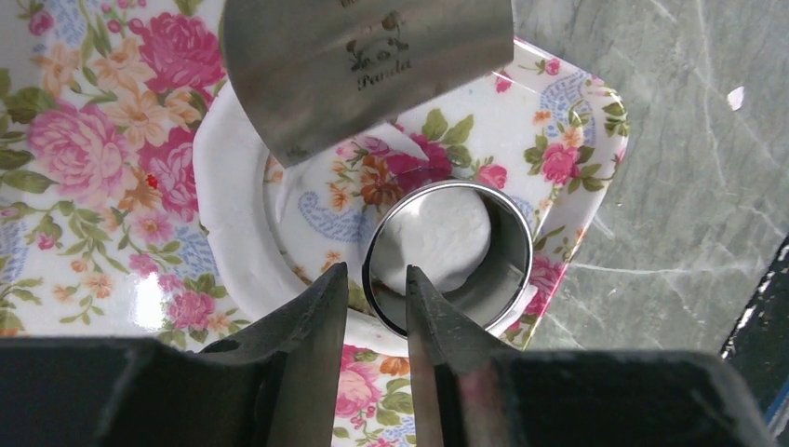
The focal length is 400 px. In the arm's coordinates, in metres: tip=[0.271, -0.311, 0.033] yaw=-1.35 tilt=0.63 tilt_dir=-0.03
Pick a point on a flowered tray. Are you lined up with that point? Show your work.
Flowered tray: at (113, 72)
Going straight down, the gripper lands at: (375, 268)
Offset right in the image ≈ -0.085 m
Offset up in the image ≈ 0.070 m
Image right, in the arm's axes = (cos(yaw), sin(yaw)) = (cos(-1.35), sin(-1.35)) = (0.219, -0.976)
Image up, in the arm's axes = (-sin(yaw), cos(yaw)) = (0.976, 0.219)
Move = offset right · image right + offset up · image up = -0.085 · (0.219, -0.976) + 0.070 · (0.976, 0.219) = (0.050, 0.098) m
New position = tip + move = (0.271, -0.311) + (0.050, 0.098) = (0.321, -0.213) m
Distance to move = √(0.050² + 0.098²) = 0.110 m
Lined up (within 0.02 m)? 0.110 ≥ 0.02, so no
